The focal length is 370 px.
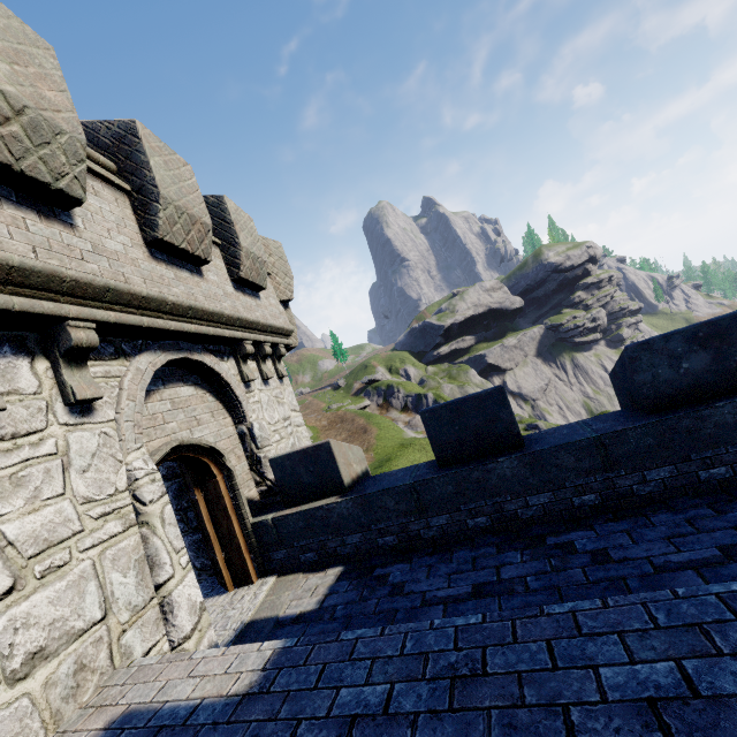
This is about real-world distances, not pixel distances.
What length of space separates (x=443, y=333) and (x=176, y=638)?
237ft

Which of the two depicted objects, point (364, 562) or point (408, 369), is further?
point (408, 369)

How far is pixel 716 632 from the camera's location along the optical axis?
1847 mm

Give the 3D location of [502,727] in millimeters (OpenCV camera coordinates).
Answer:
(642, 1718, 1765)

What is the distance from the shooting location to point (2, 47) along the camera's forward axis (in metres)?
3.46

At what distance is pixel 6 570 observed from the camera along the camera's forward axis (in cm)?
296

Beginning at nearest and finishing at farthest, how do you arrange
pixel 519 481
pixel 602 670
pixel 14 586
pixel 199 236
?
pixel 602 670 → pixel 14 586 → pixel 519 481 → pixel 199 236

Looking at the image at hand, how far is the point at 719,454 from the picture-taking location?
181 inches

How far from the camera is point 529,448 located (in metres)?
5.37

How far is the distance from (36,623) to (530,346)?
265 feet

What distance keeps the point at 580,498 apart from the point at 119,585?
18.6 feet

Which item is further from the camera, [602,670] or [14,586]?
[14,586]

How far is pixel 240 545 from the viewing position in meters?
6.58

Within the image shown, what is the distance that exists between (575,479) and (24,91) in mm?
7585

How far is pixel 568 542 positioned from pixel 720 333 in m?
3.30

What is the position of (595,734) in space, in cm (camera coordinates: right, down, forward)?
(99, 159, 160)

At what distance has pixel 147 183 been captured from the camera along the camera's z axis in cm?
537

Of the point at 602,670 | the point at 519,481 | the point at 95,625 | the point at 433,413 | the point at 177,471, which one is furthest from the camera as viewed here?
the point at 177,471

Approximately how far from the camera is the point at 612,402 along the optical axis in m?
69.4

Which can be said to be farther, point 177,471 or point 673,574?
point 177,471

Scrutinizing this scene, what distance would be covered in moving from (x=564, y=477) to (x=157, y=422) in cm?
603

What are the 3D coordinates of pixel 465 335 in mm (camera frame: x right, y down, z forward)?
(20465, -6902, 77500)

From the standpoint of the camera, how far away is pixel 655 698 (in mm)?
1655
